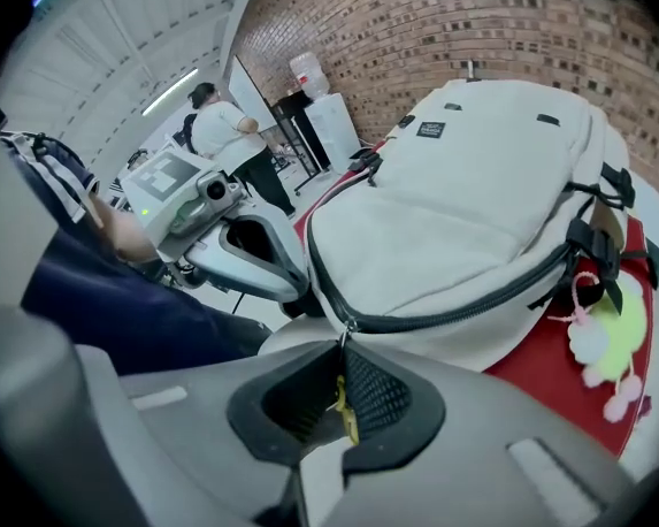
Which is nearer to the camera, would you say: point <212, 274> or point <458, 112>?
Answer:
Going with point <212, 274>.
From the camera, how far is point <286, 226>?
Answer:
Depth: 15.5 cm.
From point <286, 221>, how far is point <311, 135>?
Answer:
Looks like 207.6 cm.
